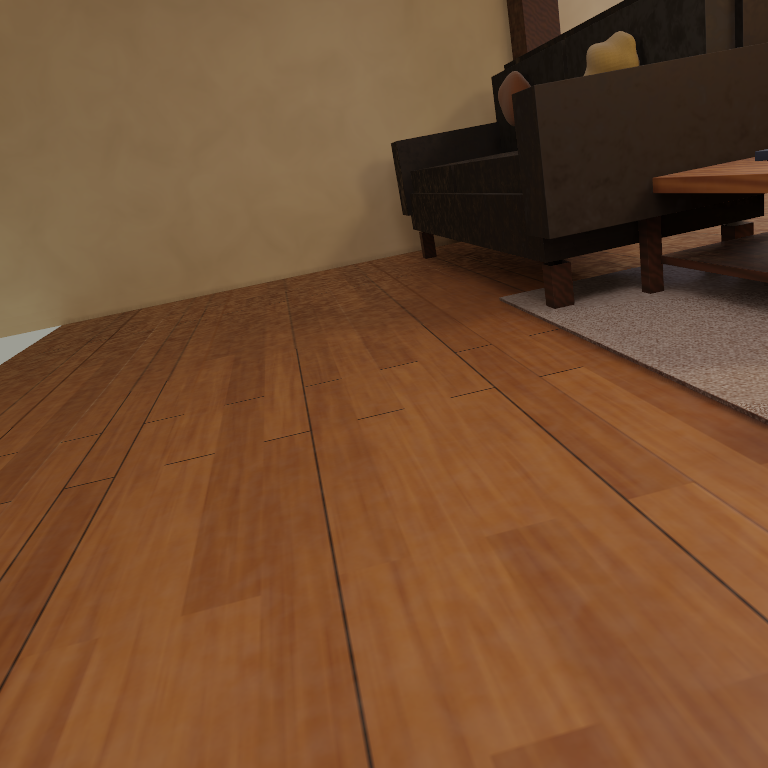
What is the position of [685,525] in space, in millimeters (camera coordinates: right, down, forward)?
(482, 226, 1029)

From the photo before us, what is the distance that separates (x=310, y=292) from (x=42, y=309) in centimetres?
205.2

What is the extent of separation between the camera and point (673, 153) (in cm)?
214.7

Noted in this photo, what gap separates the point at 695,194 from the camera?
7.221ft

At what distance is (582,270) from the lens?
3.07 metres

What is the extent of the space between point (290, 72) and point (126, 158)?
125.8 cm

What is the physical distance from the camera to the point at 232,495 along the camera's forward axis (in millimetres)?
1438

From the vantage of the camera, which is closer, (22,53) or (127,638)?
(127,638)

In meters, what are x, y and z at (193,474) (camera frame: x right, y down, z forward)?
(-0.471, 0.224, 1.592)

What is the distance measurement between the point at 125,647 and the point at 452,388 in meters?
1.10

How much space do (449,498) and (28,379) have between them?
254.9 cm

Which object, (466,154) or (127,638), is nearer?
(127,638)

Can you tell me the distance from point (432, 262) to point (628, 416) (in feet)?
9.46

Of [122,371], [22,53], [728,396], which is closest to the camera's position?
[728,396]

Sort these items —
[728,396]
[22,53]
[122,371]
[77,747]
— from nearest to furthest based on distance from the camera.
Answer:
[77,747]
[728,396]
[122,371]
[22,53]

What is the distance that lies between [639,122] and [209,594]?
1937 mm

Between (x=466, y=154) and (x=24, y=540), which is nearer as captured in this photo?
(x=24, y=540)

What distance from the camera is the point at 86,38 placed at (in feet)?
13.56

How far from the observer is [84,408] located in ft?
7.75

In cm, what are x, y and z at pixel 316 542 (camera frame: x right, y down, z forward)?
(-12.4, 29.2, 118.5)

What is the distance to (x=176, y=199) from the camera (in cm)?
449.3

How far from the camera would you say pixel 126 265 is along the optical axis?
4.56 m

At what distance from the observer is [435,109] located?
4616mm
